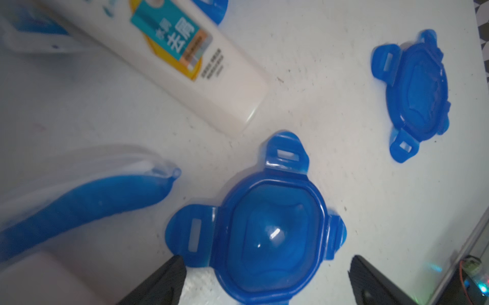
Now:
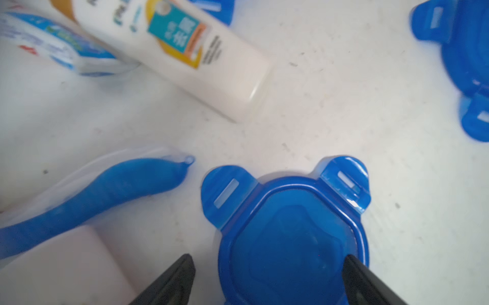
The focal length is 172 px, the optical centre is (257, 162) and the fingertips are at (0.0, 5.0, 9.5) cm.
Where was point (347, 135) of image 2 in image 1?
[318, 152]
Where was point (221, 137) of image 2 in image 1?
[207, 147]
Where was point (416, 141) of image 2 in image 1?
[362, 159]
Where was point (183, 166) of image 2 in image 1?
[170, 181]
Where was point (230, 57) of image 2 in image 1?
[231, 75]
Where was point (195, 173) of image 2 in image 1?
[180, 184]
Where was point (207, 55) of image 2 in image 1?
[208, 68]
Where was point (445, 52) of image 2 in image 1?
[388, 92]
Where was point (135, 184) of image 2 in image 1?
[112, 202]
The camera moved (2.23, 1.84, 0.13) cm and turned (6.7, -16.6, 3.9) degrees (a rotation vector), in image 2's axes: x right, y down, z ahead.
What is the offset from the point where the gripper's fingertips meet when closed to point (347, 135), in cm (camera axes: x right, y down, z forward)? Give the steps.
In image 1: (318, 152)
Lens distortion: small
Corrected for the turn = (318, 152) rotated by (-6.7, 16.6, -3.9) degrees = (382, 166)
Disparity in x = 382 - 347 = 35 px
Pixels from centre = 382 - 257 = 125 px
Depth = (focal length · move right - pixels from centre · move ahead) / disparity = (172 · 2.23 - 125 · 0.13) / 35 = (383.56 - 16.25) / 35 = 367.31 / 35 = 10.5 cm
Right of the camera = (x - centre x) · depth / focal length = (347 - 257) · 10.5 / 172 = 5.5 cm
Down from the camera = (y - centre y) · depth / focal length = (135 - 162) · 10.5 / 172 = -1.6 cm
Offset = (right, down, depth) - fingertips = (5.5, -1.6, 10.5) - (0.0, 5.0, 9.5) = (5.5, -6.6, 1.0) cm
Would the fingertips close on that exact spot? no
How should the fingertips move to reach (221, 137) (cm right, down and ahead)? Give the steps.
In image 1: (207, 147)
Lens distortion: small
Corrected for the turn = (207, 147) rotated by (-6.7, 16.6, -3.9) degrees = (258, 169)
Disparity in x = 258 - 221 = 37 px
Pixels from centre = 258 - 257 = 1 px
Depth = (focal length · move right - pixels from centre · move ahead) / disparity = (172 · 2.23 - 1 · 0.13) / 37 = (383.56 - 0.13) / 37 = 383.43 / 37 = 10.4 cm
Right of the camera = (x - centre x) · depth / focal length = (221 - 257) · 10.4 / 172 = -2.2 cm
Down from the camera = (y - centre y) · depth / focal length = (137 - 162) · 10.4 / 172 = -1.5 cm
Offset = (right, down, depth) - fingertips = (-2.2, -1.5, 10.4) - (0.0, 5.0, 9.5) = (-2.2, -6.5, 0.9) cm
Would the fingertips close on that exact spot? no
